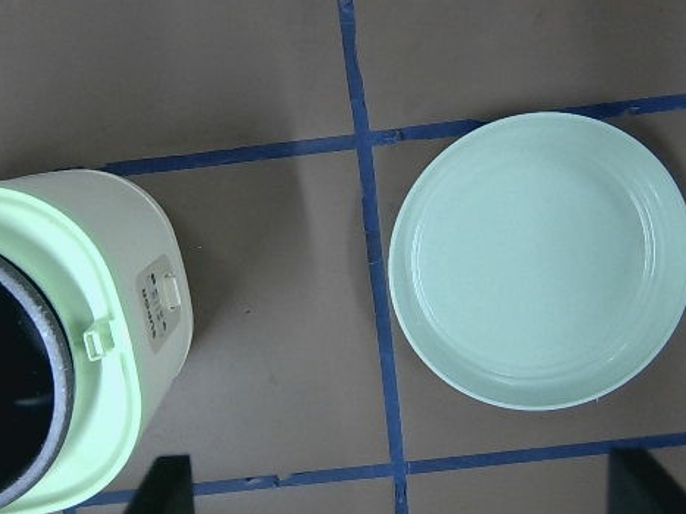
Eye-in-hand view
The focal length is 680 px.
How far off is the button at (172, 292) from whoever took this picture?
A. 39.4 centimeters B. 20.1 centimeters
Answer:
A. 39.4 centimeters
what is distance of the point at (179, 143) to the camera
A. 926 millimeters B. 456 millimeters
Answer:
B. 456 millimeters
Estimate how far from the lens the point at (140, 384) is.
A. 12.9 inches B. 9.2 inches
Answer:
A. 12.9 inches
